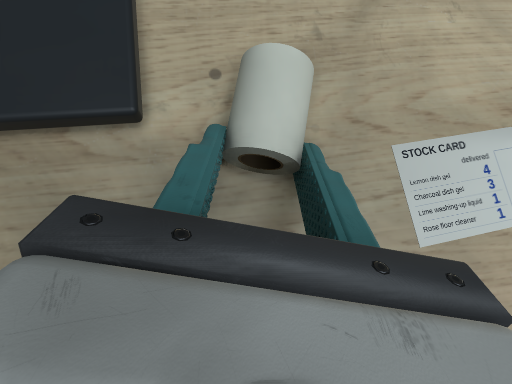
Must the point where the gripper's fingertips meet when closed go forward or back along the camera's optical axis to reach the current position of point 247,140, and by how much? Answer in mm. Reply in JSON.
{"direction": "back", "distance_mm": 30}

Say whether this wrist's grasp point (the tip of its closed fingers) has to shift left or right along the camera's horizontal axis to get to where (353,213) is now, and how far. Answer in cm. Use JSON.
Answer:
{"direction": "right", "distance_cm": 3.6}

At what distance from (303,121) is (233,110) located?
0.04 metres

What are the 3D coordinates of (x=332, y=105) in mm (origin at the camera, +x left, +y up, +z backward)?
(-57, 64, -216)

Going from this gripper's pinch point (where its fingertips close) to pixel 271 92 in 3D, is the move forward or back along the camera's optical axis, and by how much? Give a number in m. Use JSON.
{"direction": "back", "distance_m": 0.025}

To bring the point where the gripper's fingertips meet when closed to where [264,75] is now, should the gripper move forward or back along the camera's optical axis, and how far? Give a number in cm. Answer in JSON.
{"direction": "back", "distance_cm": 2.3}

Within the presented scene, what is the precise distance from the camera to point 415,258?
0.08 metres

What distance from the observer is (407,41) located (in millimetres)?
235

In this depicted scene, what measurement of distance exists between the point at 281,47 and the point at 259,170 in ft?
0.24

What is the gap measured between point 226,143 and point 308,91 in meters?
0.06

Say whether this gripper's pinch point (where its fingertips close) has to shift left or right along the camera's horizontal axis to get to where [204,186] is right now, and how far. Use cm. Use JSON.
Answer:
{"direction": "left", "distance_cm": 2.3}

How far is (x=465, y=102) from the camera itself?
232 millimetres

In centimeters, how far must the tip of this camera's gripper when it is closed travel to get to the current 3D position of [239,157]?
1.8

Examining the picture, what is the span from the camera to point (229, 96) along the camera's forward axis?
20.6cm

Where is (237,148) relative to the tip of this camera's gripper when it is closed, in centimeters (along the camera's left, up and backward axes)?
(1.4, -0.2, 2.6)

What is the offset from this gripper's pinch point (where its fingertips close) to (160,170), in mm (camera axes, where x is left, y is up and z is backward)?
(66, -12, -6)

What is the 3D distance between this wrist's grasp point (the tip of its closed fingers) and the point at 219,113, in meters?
0.04

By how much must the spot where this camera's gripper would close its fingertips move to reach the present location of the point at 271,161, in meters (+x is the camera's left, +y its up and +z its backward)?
(-0.007, -0.006, -0.002)

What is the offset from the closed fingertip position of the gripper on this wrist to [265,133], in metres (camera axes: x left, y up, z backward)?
(-0.002, 0.005, 0.030)

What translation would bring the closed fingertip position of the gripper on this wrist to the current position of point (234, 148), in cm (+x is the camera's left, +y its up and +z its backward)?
(1.5, -0.2, 2.5)
